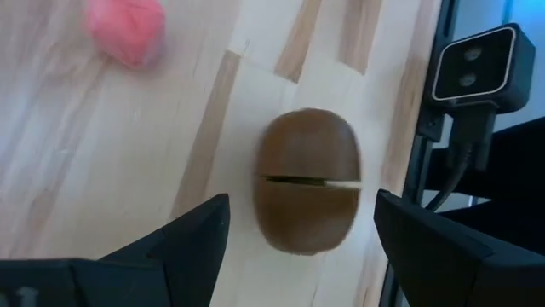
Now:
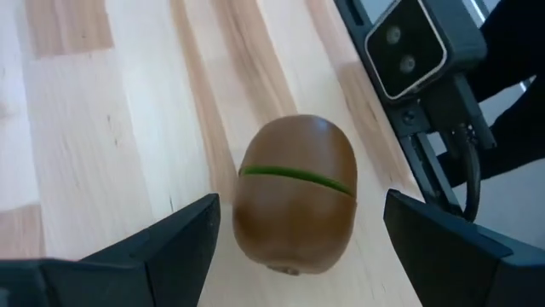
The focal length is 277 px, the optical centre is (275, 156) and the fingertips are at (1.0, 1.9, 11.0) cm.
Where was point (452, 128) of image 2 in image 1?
[461, 144]
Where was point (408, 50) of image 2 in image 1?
[475, 70]
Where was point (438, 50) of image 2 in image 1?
[499, 79]
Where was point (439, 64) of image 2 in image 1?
[491, 91]
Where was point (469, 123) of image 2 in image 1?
[477, 146]
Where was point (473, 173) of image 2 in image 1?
[450, 185]
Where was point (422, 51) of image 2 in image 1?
[486, 75]
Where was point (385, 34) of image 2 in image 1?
[466, 50]
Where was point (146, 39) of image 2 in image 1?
out of view
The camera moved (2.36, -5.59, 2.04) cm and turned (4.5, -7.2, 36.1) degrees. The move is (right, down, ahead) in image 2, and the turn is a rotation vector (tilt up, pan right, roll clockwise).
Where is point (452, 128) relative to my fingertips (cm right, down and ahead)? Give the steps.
In image 1: (461, 144)
Lens distortion: small
Corrected for the turn = (461, 144) rotated by (-4.5, 7.2, -36.1) degrees = (469, 38)
Disparity in y = 38 − 128 = -90 px
Pixels from centre = 38 − 156 = -118 px
Depth = (focal length × move down − pixels from centre × move ahead) / disparity = (277 × (-5.59) − (-118) × 2.04) / (-90) = (-1548.43 − (-240.72)) / (-90) = -1307.71 / (-90) = 14.5 cm
Right of the camera ≈ 9.4 cm
Down from the camera ≈ -1.5 cm
Offset = (right, down, depth) − fingertips = (9.4, -1.5, 14.5) − (1.0, 1.9, 11.0) = (8.4, -3.4, 3.5) cm
Would the fingertips close on that exact spot? no
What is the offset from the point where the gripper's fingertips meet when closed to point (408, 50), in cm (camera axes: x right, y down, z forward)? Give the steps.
In image 1: (475, 70)
Lens distortion: small
Corrected for the turn = (475, 70) rotated by (-4.5, 7.2, -36.1) degrees = (431, -30)
Disparity in y = -30 − 50 = -80 px
Pixels from centre = -30 − 156 = -186 px
Depth = (focal length × move down − pixels from centre × move ahead) / disparity = (277 × (-5.59) − (-186) × 2.04) / (-80) = (-1548.43 − (-379.44)) / (-80) = -1168.99 / (-80) = 14.6 cm
Right of the camera = (x − centre x) × depth / focal length = (408 − 275) × 14.6 / 277 = 7.0 cm
Down from the camera = (y − centre y) × depth / focal length = (50 − 156) × 14.6 / 277 = -5.6 cm
Offset = (right, down, depth) − fingertips = (7.0, -5.6, 14.6) − (1.0, 1.9, 11.0) = (6.0, -7.5, 3.6) cm
Would the fingertips close on that exact spot? no
